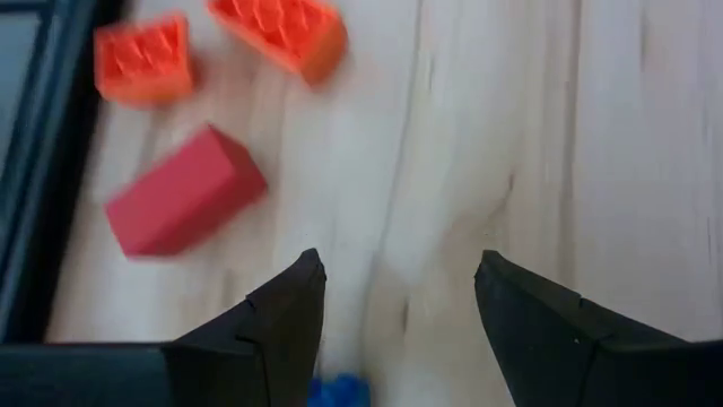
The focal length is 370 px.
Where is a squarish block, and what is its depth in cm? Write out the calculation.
Position in the image: (144, 77)
Edge pixels: (139, 25), (146, 105)
Apparent span = sqrt((146 - 139)**2 + (105 - 25)**2) = 80 px
True span ~ 3.9 cm
Depth = focal length * true span / apparent span = 370 * 3.9 / 80 = 18.0 cm
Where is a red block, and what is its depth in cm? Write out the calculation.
Position in the image: (186, 197)
Edge pixels: (158, 165), (209, 233)
Apparent span = sqrt((209 - 158)**2 + (233 - 165)**2) = 85 px
True span ~ 3.8 cm
Depth = focal length * true span / apparent span = 370 * 3.8 / 85 = 16.5 cm
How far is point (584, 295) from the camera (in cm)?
14.2
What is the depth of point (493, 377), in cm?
14.4
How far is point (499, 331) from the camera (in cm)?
8.9
